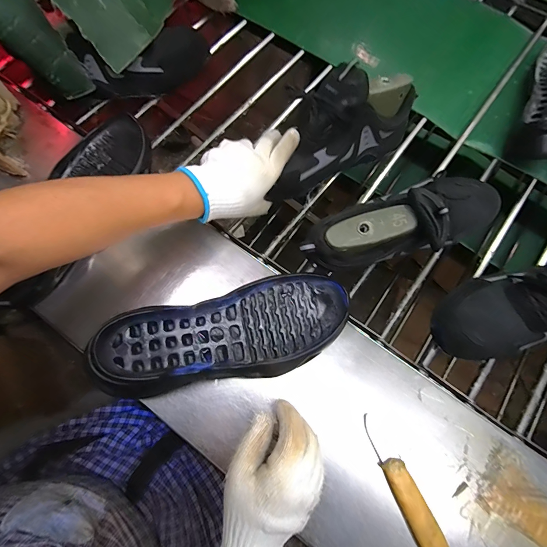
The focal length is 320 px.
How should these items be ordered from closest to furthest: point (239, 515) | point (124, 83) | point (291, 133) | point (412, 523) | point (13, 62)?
point (239, 515) < point (412, 523) < point (291, 133) < point (124, 83) < point (13, 62)

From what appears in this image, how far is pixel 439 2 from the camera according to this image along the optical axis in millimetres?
702

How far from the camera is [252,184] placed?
42.9cm

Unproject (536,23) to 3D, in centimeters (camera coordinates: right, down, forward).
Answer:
(54.9, -52.2, 67.6)

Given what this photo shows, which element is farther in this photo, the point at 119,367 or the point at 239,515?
the point at 119,367

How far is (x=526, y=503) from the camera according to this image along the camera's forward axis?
1.224 ft

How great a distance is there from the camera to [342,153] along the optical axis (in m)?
0.481

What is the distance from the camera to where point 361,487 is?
376 mm

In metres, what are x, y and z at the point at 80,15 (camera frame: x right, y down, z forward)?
(-0.275, -0.369, 0.462)

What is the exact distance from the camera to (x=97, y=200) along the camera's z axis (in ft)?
1.034

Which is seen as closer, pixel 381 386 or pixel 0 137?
pixel 381 386

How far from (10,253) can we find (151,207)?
5.25 inches

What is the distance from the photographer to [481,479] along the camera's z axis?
1.251ft

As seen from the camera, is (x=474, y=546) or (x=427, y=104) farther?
(x=427, y=104)

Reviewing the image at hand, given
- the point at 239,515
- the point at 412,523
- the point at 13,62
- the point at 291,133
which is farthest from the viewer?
the point at 13,62

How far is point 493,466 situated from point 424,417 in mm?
91

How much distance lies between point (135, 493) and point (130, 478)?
0.024 metres

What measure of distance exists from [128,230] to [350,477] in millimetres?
378

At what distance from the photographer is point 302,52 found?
2.094 feet

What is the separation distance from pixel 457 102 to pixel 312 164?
1.175 ft

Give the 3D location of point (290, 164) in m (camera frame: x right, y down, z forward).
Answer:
(0.025, -0.157, 0.466)

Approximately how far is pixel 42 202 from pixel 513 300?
539 mm

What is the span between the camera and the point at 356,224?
38.9cm
